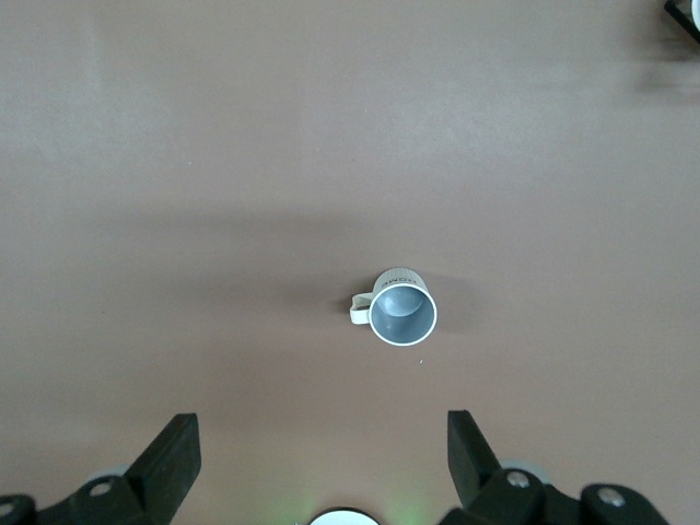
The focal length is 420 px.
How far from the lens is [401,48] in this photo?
54.5 centimetres

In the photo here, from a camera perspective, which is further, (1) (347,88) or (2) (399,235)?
(2) (399,235)

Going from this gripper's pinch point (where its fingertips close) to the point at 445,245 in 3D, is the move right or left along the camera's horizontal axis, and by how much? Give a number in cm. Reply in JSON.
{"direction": "right", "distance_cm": 14.3}

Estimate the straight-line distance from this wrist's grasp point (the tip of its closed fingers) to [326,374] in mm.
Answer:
513

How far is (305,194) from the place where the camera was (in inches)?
23.57

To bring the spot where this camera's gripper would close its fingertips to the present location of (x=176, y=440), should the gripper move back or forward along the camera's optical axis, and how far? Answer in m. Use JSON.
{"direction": "back", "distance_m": 0.033}

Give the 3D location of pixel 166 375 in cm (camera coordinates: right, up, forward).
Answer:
(-30.3, -18.2, 68.5)

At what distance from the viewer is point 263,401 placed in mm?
683

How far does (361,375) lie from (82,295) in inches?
17.99

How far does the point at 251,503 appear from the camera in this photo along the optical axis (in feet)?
2.407

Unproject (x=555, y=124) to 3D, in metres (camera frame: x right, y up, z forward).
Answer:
(0.266, 0.184, 0.553)

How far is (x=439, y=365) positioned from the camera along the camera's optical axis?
0.647 meters

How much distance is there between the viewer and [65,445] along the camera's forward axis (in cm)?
73.3

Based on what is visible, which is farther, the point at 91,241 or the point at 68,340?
the point at 68,340

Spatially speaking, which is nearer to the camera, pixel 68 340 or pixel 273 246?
pixel 273 246

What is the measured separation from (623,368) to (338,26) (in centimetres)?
63.1

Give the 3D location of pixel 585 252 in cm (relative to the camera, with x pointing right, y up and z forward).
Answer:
(32.6, 1.7, 58.9)

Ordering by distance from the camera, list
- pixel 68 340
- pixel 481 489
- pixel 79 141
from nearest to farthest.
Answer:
pixel 481 489 < pixel 79 141 < pixel 68 340

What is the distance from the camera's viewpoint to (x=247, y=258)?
62.8 cm

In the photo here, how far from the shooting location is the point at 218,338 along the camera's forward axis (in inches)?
26.07

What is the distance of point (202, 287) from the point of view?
2.113 ft

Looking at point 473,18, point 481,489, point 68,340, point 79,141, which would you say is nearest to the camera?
point 481,489

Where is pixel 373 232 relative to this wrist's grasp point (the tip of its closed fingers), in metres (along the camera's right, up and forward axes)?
(0.040, 0.105, 0.441)

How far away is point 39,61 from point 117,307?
364 mm

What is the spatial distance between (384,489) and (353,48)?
0.680 m

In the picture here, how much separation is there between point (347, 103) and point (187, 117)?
0.733 ft

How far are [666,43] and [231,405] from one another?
79.3 centimetres
